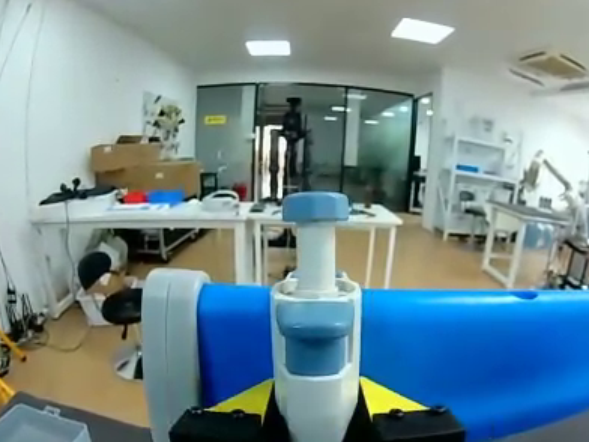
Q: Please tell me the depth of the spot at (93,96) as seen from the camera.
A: Approximately 2.54 meters
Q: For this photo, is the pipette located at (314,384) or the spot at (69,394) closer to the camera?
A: The pipette located at (314,384)
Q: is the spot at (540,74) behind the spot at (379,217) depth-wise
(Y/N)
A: Y
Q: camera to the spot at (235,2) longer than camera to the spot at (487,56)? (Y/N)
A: N
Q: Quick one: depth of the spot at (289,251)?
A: Approximately 3.34 meters
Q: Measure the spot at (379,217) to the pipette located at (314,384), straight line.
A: Approximately 1.64 meters
